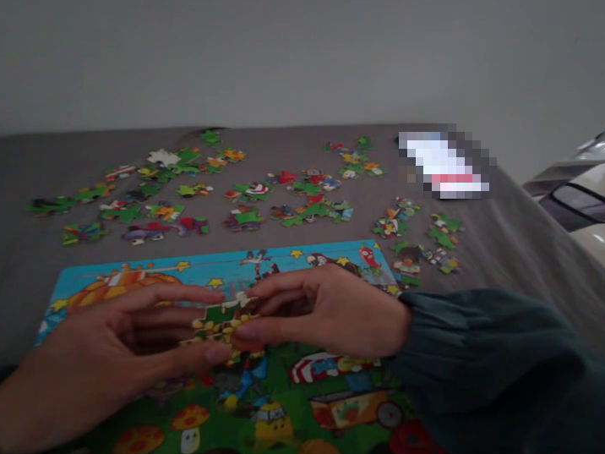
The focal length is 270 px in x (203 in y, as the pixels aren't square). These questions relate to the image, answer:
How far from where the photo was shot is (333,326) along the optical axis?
0.558 ft

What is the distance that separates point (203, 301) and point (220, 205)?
0.517 feet

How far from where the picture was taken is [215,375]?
0.658 ft

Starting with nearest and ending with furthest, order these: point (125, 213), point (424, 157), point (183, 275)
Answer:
1. point (183, 275)
2. point (125, 213)
3. point (424, 157)

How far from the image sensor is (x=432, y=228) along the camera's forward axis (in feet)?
1.060

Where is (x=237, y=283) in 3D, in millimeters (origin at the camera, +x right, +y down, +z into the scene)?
(-60, 69, 249)

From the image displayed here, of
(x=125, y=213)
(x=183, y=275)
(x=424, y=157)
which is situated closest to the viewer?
(x=183, y=275)

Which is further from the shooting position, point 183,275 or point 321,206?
point 321,206

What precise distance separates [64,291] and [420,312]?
0.921 feet

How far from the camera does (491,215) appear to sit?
13.71 inches

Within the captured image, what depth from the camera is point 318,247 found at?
28.5 centimetres

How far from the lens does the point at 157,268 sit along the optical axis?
0.814ft

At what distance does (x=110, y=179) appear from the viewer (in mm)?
300

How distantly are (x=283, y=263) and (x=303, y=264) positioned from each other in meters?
0.020

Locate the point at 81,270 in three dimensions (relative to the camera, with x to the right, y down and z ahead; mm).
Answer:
(-198, 52, 240)

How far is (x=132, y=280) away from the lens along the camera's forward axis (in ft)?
0.779

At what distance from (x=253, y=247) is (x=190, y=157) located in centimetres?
18.4

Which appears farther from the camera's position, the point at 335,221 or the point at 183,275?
the point at 335,221

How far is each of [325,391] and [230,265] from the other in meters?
0.153

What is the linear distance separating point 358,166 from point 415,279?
0.210 metres

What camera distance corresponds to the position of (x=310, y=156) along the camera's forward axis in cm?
37.1

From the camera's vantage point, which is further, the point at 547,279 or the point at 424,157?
the point at 424,157

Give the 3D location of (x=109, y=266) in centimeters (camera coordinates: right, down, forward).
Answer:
(-17.5, 4.8, 24.4)
